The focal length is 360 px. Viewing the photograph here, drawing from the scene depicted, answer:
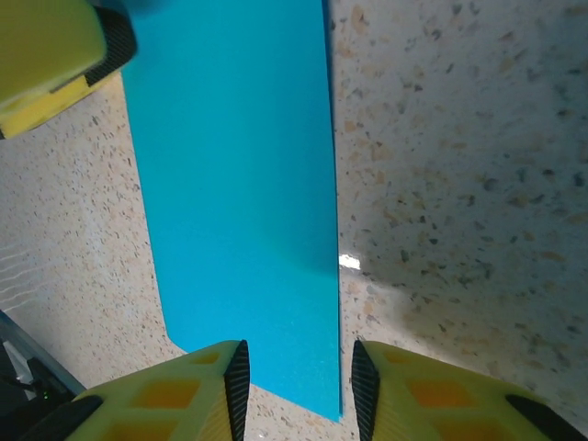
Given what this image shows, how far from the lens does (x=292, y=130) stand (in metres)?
0.100

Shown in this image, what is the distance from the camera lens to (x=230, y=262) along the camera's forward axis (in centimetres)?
13.8

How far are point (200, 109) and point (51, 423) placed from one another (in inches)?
3.74

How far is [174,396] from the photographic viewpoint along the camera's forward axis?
0.237ft

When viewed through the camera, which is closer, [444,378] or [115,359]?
[444,378]

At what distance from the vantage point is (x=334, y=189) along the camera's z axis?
0.321ft

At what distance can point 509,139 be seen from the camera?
6.9cm

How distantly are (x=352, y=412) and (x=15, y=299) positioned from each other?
19.44 inches

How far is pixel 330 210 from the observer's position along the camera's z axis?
101 millimetres

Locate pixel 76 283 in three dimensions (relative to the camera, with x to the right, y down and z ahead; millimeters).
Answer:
(-165, 45, 270)

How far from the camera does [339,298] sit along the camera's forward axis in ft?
0.362

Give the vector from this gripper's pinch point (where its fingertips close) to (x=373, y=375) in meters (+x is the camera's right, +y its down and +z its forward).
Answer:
(0.014, -0.004, -0.022)

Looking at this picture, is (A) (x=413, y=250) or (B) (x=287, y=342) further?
(B) (x=287, y=342)

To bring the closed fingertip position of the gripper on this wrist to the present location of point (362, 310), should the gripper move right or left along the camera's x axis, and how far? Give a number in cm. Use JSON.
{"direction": "right", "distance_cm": 1.8}

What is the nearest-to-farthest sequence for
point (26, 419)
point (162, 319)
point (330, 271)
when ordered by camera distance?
point (330, 271), point (162, 319), point (26, 419)

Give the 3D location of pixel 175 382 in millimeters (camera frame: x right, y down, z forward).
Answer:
(-24, 32, 72)

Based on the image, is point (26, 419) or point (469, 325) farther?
point (26, 419)

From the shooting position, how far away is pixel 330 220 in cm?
10.2

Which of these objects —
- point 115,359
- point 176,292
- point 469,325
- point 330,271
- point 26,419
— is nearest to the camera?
point 469,325

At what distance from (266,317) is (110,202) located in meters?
0.110

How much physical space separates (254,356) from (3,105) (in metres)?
0.118

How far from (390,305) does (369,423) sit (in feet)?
0.109

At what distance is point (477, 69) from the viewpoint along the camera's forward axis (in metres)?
0.069

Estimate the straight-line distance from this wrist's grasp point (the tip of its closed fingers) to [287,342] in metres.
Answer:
0.041

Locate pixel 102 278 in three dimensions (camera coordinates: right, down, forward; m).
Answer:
(-0.125, 0.035, 0.231)

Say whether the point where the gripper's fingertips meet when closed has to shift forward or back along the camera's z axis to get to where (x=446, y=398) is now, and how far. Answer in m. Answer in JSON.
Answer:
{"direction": "back", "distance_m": 0.024}

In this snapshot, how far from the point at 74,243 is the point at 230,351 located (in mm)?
209
